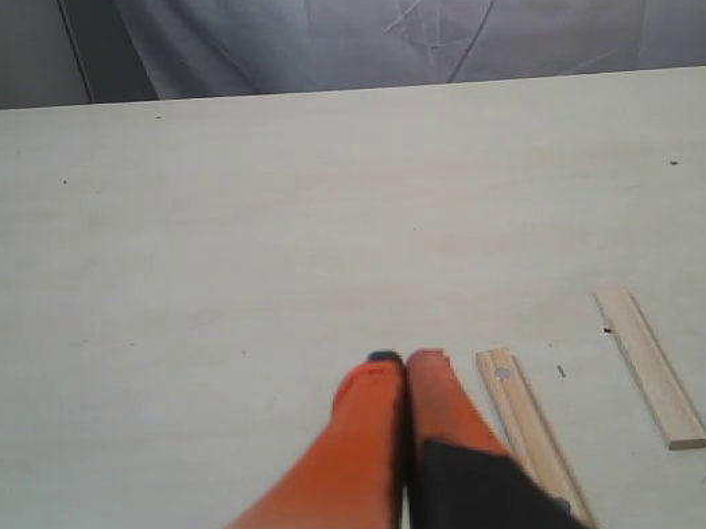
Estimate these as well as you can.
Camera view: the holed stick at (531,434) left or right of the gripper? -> right
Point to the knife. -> Not in frame
